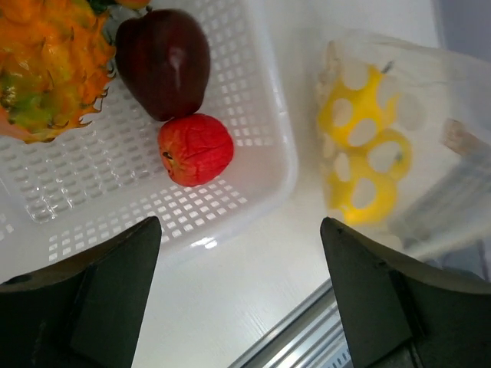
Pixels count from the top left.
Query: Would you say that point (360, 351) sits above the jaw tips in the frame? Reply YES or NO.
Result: NO
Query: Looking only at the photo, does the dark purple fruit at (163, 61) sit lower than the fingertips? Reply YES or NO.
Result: NO
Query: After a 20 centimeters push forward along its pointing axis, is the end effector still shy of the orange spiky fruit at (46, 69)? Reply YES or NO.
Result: NO
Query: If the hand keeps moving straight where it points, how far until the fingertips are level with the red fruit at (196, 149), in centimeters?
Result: 11 centimeters
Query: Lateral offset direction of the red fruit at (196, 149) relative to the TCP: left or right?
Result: Left
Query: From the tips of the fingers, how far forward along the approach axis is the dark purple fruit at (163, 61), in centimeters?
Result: 14 centimeters
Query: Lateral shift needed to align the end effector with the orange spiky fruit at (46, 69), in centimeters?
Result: Left: 11 centimeters
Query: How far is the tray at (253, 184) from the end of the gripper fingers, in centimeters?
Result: 12 centimeters
